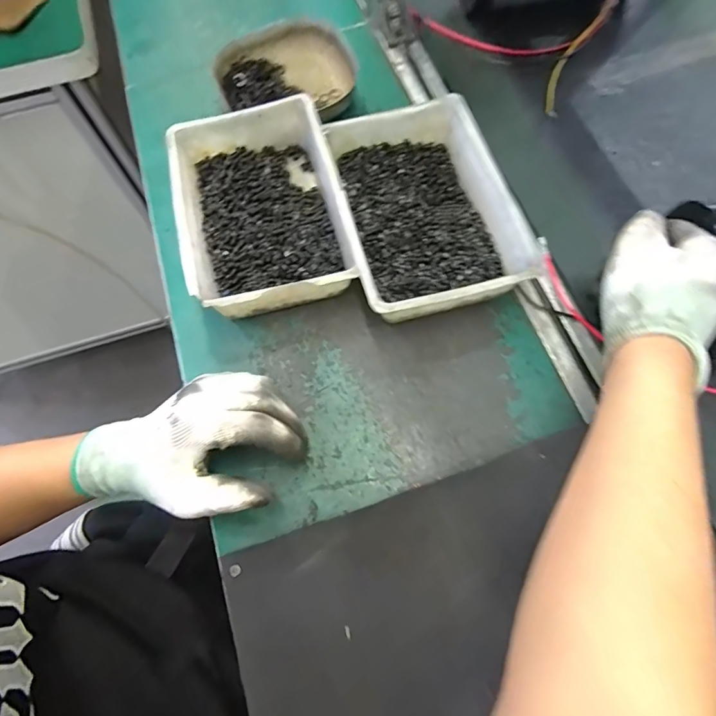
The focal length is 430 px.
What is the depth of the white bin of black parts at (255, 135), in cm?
39.5
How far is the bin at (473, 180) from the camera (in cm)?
38.4
